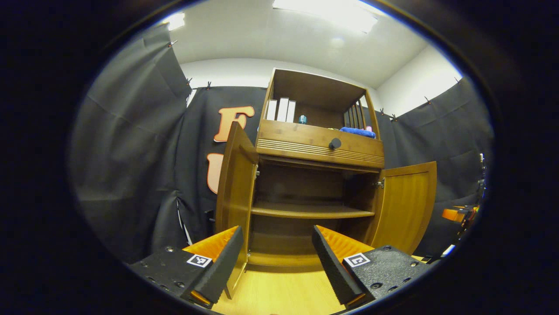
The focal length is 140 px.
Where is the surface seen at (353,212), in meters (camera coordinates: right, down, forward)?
(0.339, 0.278, 0.533)

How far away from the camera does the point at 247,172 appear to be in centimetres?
33.8

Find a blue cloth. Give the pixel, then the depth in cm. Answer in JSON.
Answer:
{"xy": [358, 131], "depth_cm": 56.3}

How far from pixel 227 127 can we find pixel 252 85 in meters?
0.561

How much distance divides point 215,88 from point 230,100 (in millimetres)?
296

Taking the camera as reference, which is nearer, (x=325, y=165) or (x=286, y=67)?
(x=325, y=165)

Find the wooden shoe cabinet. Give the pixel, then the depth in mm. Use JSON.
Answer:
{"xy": [319, 151], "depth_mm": 496}

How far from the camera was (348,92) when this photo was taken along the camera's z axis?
0.754 m

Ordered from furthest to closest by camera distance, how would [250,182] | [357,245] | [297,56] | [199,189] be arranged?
[297,56] → [199,189] → [250,182] → [357,245]

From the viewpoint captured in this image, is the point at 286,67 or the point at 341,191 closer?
the point at 341,191

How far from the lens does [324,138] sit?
20.13 inches

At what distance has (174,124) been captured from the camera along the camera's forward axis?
784 mm

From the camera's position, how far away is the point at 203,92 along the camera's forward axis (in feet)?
3.447

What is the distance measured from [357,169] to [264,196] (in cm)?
53.7

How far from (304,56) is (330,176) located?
248.4 centimetres

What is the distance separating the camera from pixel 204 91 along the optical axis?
41.81 inches

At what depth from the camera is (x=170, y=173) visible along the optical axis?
0.783 metres

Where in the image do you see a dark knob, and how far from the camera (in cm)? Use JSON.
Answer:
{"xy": [335, 143], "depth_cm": 47.0}

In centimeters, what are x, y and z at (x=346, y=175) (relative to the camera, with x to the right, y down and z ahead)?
(42.9, 12.2, 82.3)

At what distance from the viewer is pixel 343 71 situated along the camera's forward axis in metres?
2.092
